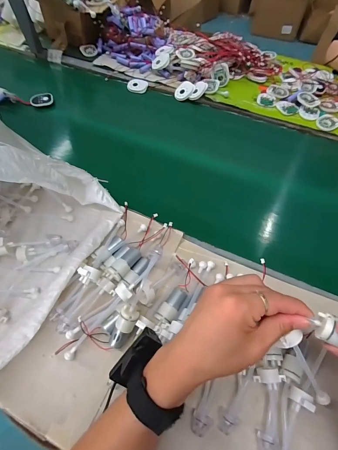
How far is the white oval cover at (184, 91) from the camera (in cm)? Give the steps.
Endpoints: (191, 82), (176, 100)
True size ≈ 6.3 cm
Size in pixels = sqrt((191 - 176)^2 + (100 - 82)^2) = 23 px
Focal length ≈ 250 px
Distance from the camera = focal length * true size / size in pixels = 250 * 6.3 / 23 = 68.5 cm
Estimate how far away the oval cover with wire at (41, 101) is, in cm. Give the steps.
Endpoints: (29, 102), (53, 98)
True size ≈ 6.7 cm
Size in pixels = sqrt((53 - 29)^2 + (102 - 98)^2) = 24 px
Distance from the camera = focal length * true size / size in pixels = 250 * 6.7 / 24 = 69.8 cm
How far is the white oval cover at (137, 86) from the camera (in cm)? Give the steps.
Endpoints: (126, 86), (148, 86)
True size ≈ 6.2 cm
Size in pixels = 148 - 126 = 22 px
Distance from the camera = focal length * true size / size in pixels = 250 * 6.2 / 22 = 70.5 cm
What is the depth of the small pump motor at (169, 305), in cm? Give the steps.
Endpoints: (181, 288), (163, 320)
True size ≈ 5.8 cm
Size in pixels = sqrt((181 - 163)^2 + (320 - 288)^2) = 37 px
Distance from the camera = focal length * true size / size in pixels = 250 * 5.8 / 37 = 39.2 cm
